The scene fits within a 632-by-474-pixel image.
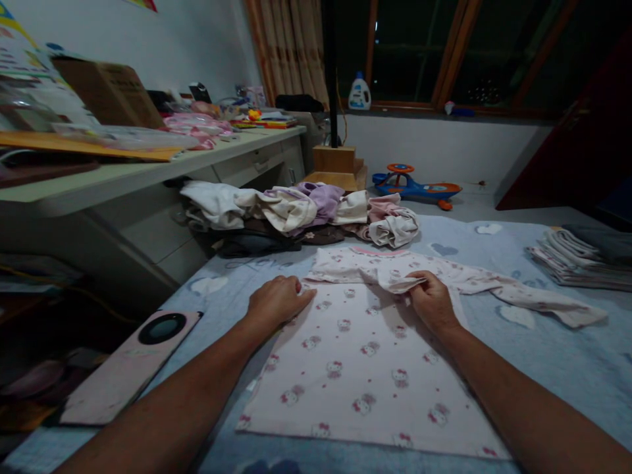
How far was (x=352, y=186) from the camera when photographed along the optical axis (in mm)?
799

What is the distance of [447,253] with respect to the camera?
488 millimetres

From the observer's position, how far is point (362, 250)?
0.519 m

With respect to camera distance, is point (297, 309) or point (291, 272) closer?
point (297, 309)

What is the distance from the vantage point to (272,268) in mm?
501

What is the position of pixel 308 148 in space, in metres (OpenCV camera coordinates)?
(-0.038, -0.723, 1.275)

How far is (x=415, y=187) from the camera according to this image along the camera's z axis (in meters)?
1.745

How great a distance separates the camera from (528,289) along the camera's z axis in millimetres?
359

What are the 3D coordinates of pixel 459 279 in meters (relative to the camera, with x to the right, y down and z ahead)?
(0.319, 0.127, 0.404)

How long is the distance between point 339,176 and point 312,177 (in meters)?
0.118

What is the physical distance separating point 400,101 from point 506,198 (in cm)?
149.6

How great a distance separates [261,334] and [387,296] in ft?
0.762

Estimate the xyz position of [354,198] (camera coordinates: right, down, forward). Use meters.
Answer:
(0.102, -0.137, 0.529)

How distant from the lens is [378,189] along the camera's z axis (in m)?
1.908

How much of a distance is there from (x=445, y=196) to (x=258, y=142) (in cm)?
161.6

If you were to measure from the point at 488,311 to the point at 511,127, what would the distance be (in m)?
2.175

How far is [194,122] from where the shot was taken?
28.28 inches

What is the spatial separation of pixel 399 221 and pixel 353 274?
223 mm

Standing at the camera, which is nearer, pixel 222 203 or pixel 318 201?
pixel 222 203

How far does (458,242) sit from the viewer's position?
52.3 centimetres

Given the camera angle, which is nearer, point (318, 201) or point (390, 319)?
point (390, 319)
